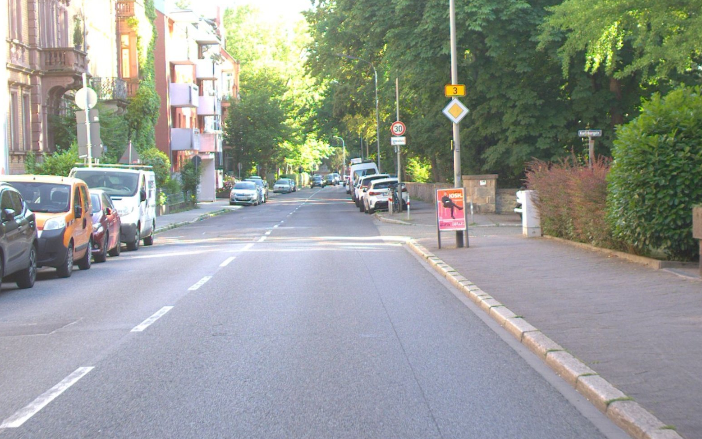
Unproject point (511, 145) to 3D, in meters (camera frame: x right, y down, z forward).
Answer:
(6.06, -2.77, 58.33)

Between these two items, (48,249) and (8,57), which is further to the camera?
(8,57)

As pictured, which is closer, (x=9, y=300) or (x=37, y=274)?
(x=9, y=300)

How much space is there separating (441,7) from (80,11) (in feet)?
48.9

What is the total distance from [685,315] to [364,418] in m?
6.97

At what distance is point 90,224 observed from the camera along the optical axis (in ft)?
88.0

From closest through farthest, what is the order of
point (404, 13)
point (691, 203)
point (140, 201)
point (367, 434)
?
point (367, 434)
point (691, 203)
point (140, 201)
point (404, 13)

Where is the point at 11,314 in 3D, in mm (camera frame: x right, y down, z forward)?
(-4045, 1125, 18414)

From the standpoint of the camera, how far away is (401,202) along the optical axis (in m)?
58.0

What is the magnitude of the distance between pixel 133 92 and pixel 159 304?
160ft

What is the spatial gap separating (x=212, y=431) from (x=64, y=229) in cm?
1681

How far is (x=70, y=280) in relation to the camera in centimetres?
2473

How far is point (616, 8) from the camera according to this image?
41.8m

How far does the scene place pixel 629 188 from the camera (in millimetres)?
23612

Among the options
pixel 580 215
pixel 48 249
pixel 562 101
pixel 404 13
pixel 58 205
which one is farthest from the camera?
pixel 562 101

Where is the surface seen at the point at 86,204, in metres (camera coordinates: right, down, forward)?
(-4.58, -0.25, 26.72)

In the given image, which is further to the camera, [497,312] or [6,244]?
[6,244]

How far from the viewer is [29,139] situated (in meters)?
50.4

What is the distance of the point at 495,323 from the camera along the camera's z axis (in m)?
16.8

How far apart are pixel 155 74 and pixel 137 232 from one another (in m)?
40.7

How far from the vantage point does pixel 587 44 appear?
47.0 metres

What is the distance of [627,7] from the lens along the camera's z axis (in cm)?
4184

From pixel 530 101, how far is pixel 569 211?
24897 mm
